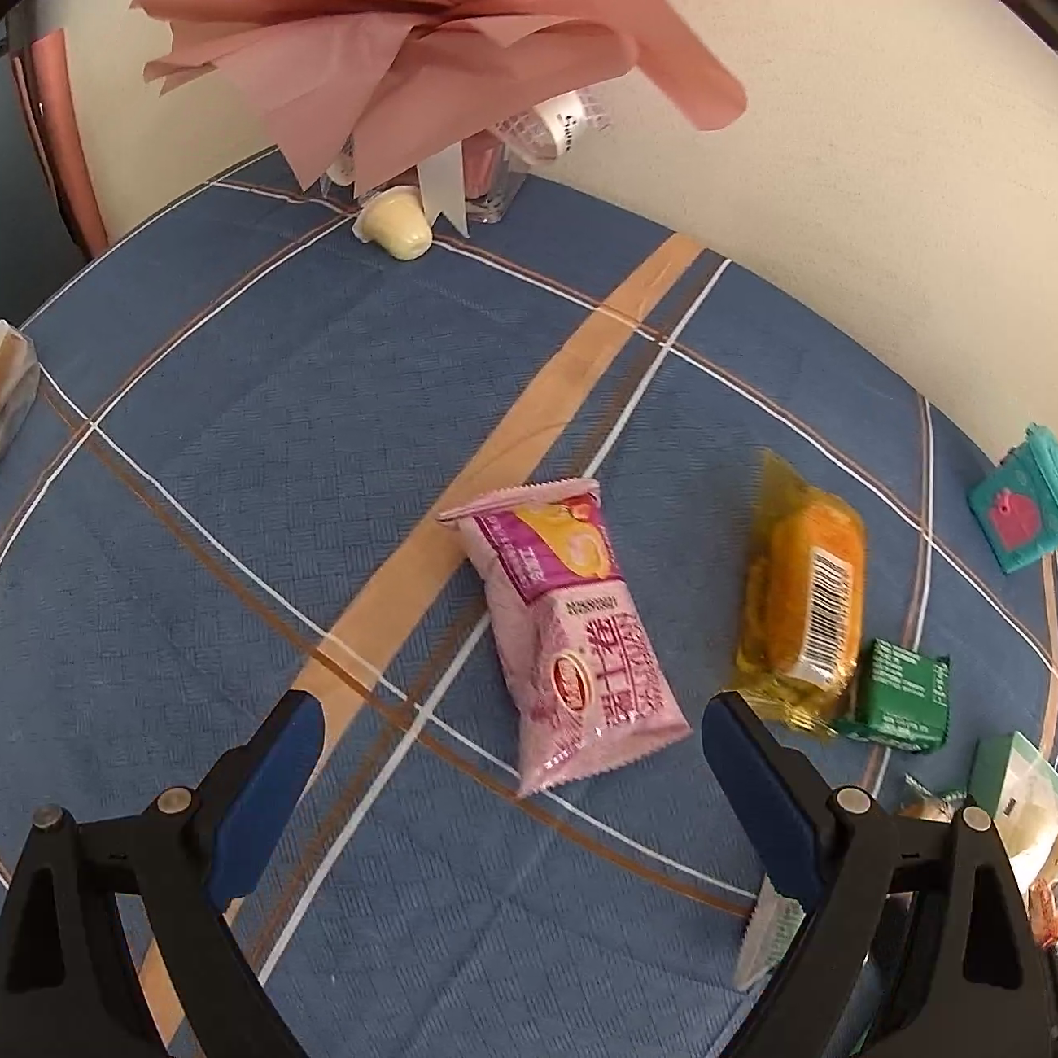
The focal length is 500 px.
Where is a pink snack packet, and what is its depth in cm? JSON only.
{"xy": [569, 618], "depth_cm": 14.8}
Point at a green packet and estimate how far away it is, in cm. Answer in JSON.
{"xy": [898, 688], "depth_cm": 16.5}
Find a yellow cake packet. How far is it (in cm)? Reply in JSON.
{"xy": [805, 594], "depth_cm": 16.1}
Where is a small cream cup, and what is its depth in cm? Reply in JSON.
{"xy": [394, 224], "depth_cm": 24.2}
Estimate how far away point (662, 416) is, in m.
0.230
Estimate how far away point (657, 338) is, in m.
0.253
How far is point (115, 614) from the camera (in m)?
0.162
